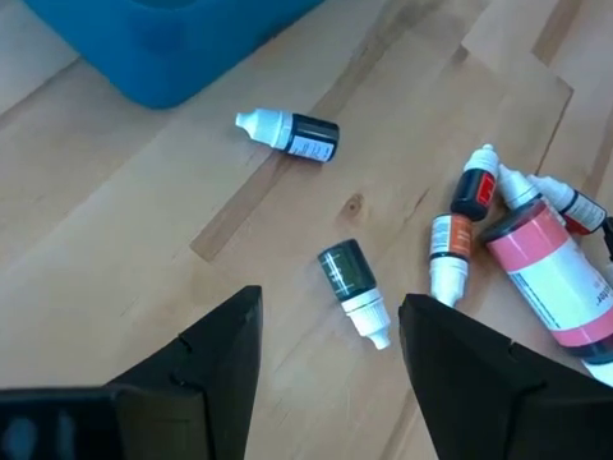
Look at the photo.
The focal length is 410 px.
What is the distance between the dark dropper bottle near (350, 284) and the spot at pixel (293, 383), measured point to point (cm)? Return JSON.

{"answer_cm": 4.8}

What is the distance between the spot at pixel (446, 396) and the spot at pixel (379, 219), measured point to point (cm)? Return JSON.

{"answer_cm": 13.5}

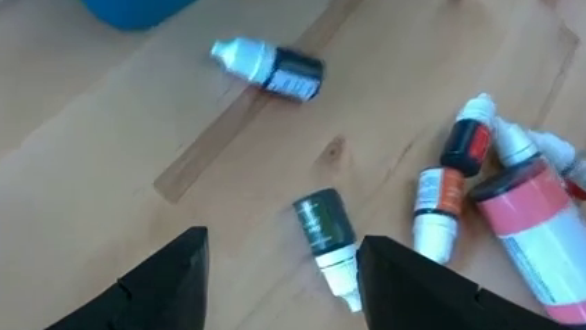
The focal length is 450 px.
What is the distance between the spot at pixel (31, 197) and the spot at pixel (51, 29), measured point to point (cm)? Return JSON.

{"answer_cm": 6.9}

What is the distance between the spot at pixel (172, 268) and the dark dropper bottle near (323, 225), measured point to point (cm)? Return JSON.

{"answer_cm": 10.2}

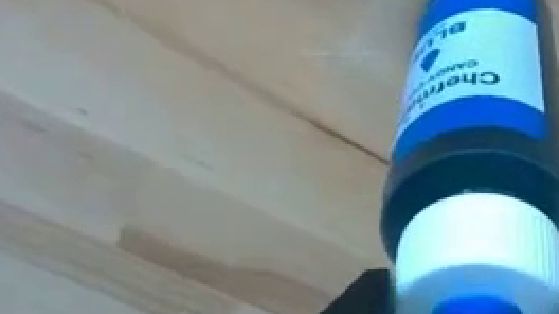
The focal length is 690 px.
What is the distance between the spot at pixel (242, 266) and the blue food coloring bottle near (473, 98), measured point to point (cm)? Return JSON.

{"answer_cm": 14.2}

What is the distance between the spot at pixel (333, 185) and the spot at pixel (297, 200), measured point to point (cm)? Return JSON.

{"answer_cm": 1.4}

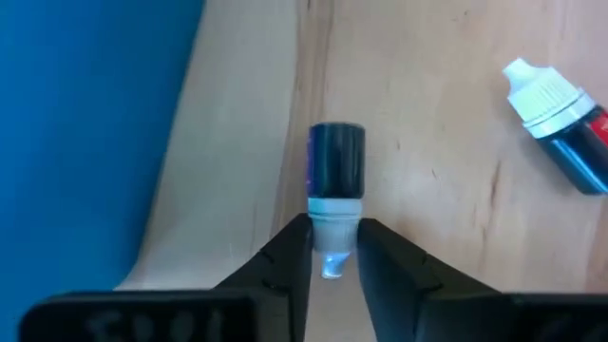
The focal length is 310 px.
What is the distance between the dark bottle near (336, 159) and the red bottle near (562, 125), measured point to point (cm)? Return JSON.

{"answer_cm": 6.9}

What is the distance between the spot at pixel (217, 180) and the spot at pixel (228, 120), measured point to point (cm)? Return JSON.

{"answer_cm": 2.3}

